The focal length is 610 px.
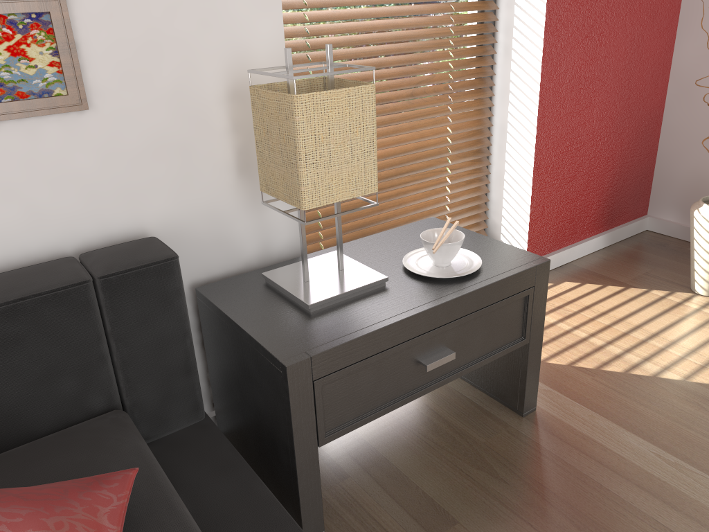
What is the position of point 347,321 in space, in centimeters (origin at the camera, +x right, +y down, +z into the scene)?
(-1, 11, 118)

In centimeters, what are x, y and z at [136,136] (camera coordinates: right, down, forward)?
(-43, -26, 122)

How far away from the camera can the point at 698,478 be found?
1.34 meters

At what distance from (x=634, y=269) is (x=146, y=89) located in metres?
1.89

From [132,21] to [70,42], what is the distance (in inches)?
4.8

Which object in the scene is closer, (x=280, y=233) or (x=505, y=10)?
(x=280, y=233)

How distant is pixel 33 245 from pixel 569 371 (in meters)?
1.38

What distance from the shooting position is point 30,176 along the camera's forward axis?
1.13 metres

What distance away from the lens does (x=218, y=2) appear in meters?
1.23

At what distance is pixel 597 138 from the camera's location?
2.30 meters

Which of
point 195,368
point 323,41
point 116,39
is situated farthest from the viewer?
point 323,41

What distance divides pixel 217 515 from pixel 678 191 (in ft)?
7.55

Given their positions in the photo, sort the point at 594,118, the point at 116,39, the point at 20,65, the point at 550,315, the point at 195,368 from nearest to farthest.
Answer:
the point at 20,65 → the point at 116,39 → the point at 195,368 → the point at 550,315 → the point at 594,118

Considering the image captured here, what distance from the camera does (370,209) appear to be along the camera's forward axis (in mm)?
1999

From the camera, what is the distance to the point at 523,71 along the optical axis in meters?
2.06

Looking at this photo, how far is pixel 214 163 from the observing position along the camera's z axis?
4.37ft

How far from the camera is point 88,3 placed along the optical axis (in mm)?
1097

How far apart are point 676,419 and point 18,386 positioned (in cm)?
146

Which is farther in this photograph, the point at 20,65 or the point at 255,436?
the point at 255,436

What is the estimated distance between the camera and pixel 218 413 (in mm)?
1460

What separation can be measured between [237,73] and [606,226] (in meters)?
1.79

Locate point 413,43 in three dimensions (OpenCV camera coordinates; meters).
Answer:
(0.18, -0.69, 1.90)

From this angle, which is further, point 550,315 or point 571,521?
point 550,315
